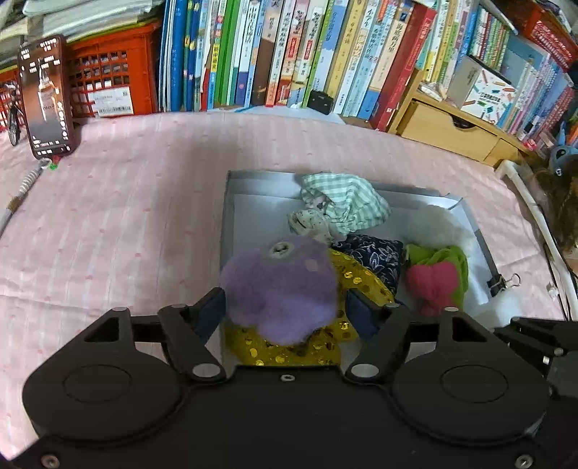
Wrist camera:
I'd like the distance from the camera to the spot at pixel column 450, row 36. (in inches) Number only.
12.1
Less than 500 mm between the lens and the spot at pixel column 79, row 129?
Yes.
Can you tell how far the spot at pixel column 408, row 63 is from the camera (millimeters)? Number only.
316
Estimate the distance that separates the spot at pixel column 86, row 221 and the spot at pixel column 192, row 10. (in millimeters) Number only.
267
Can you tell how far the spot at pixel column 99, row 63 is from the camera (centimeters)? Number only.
22.9
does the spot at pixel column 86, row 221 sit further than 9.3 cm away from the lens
Yes.
